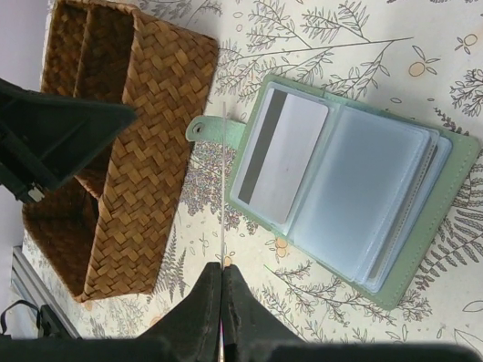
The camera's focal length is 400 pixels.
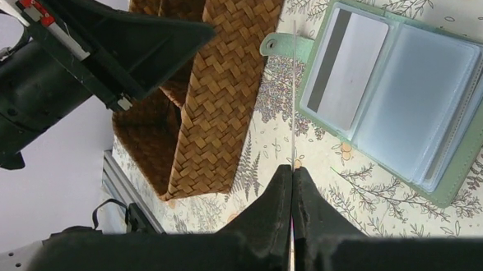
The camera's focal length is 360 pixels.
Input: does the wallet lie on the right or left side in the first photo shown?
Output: right
